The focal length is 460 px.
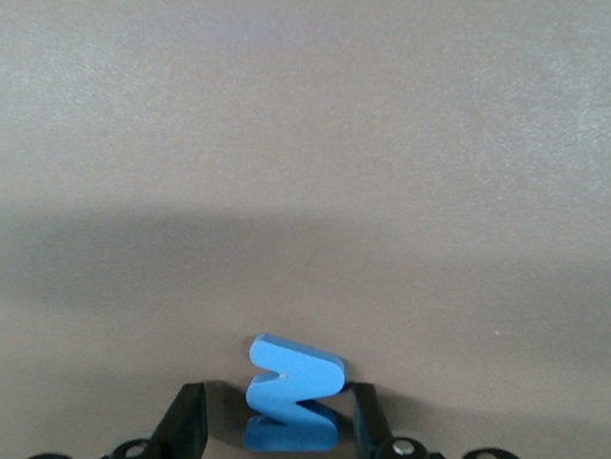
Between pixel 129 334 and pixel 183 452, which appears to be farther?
pixel 129 334

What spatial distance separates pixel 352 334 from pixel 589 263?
76 mm

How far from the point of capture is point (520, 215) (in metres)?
0.14

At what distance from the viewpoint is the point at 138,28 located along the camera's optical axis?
0.483 ft

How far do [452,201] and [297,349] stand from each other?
0.218ft

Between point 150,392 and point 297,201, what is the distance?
0.08 m

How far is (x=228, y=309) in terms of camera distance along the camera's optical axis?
152 millimetres

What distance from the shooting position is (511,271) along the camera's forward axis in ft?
0.46

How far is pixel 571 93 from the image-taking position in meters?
0.13

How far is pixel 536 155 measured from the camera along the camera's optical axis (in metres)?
0.14

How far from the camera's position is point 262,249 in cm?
14.9

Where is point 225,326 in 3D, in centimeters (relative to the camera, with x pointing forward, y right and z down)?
(15.3, -2.7, 3.2)

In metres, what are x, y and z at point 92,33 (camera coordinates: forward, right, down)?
(0.149, -0.069, -0.064)

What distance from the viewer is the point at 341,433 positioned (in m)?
0.15

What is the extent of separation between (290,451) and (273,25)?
0.14 m

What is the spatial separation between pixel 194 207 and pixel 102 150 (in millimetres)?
37

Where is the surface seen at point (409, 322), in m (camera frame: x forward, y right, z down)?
(0.145, 0.033, 0.030)

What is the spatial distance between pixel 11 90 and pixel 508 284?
175mm

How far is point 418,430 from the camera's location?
0.485ft

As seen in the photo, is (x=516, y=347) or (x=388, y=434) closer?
(x=388, y=434)
